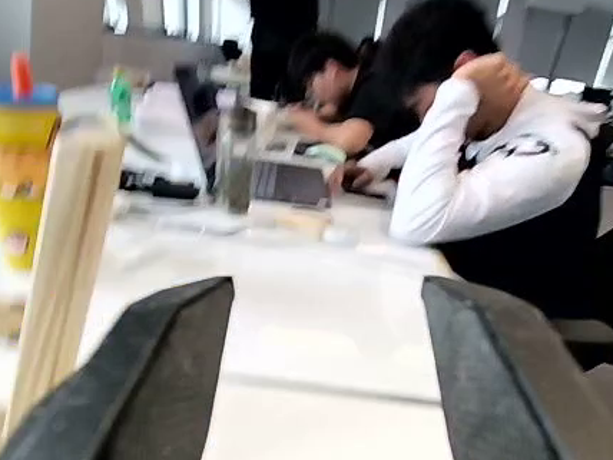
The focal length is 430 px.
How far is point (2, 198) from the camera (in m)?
0.446
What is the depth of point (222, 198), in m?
0.747
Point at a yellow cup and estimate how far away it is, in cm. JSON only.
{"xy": [10, 131], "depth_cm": 41.5}
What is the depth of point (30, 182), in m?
0.442
